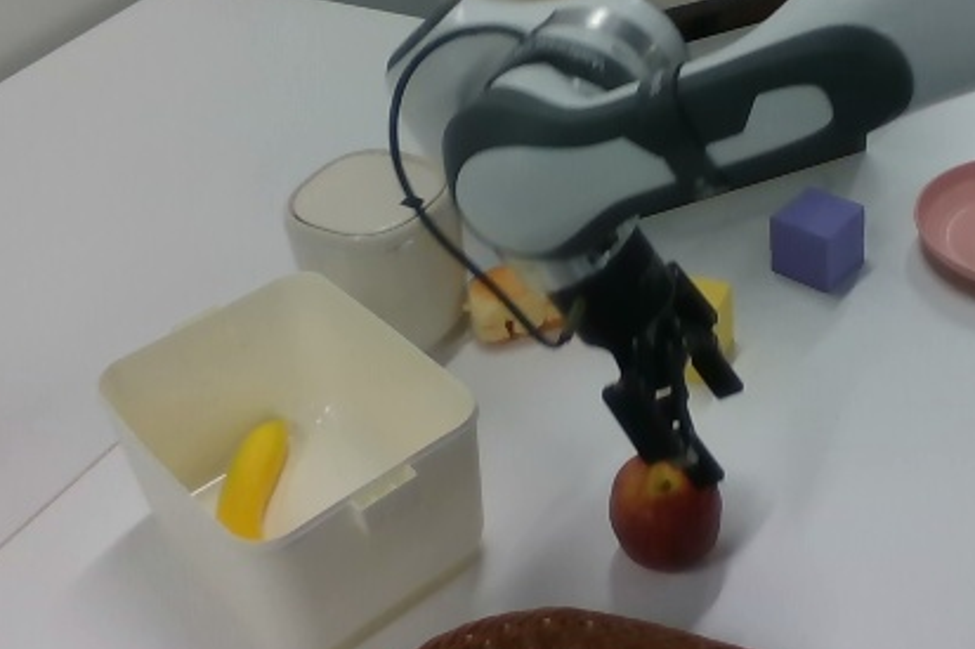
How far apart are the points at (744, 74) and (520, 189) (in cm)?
13.3
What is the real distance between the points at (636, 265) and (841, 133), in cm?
25.2
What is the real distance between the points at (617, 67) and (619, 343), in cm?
20.9
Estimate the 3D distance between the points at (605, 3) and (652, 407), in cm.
25.3
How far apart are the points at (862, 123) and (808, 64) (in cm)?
4.0
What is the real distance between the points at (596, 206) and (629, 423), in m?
0.217
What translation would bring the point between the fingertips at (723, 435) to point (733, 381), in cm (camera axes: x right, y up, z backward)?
0.9, 3.2, -3.0
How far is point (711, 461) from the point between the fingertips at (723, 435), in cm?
5.3
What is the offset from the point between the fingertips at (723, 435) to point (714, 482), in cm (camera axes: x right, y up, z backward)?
-1.1, -2.0, 5.1
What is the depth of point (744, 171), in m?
0.699
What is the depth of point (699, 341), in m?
0.976
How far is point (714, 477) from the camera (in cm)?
92.4
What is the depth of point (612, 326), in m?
0.899
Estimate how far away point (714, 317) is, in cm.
100.7
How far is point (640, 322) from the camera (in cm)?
90.0
